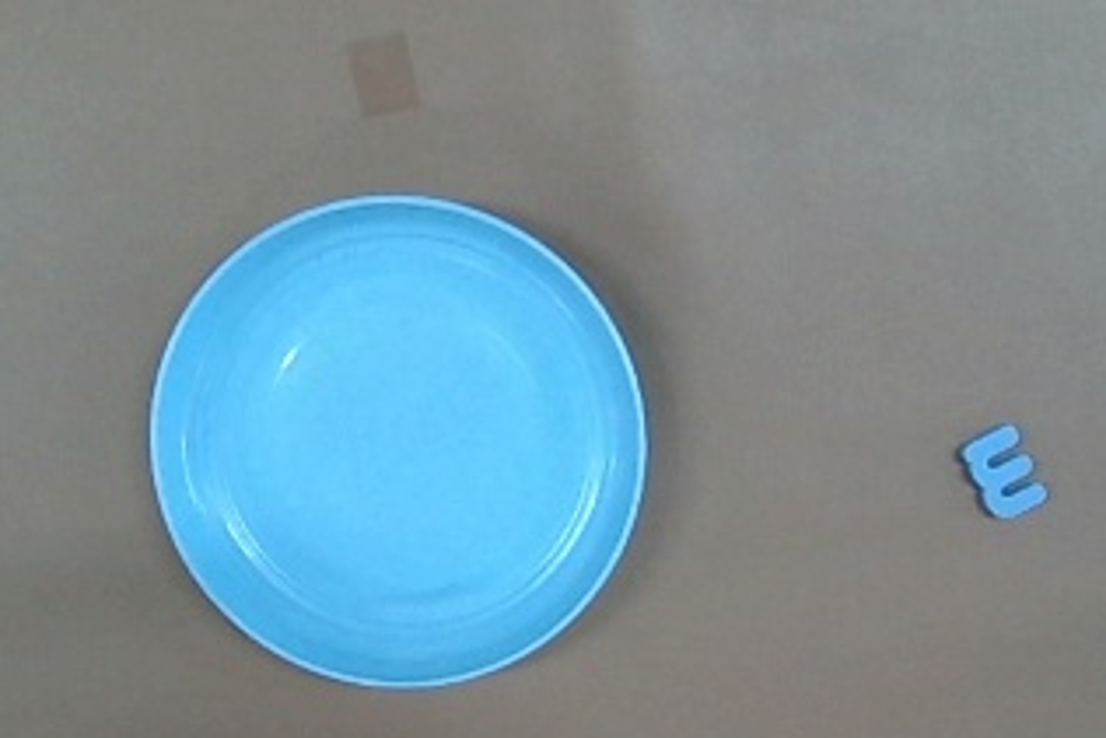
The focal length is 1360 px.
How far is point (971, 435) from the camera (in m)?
0.564
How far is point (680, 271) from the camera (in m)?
0.553
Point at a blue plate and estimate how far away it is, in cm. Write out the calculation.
Location: (397, 445)
Endpoints: (148, 442), (649, 442)
Span in the image = 649 − 148 = 501 px
True span ≈ 20.0 cm
Depth = focal length × true span / span in the image = 1360 × 20.0 / 501 = 54.3 cm
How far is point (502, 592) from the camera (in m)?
0.567
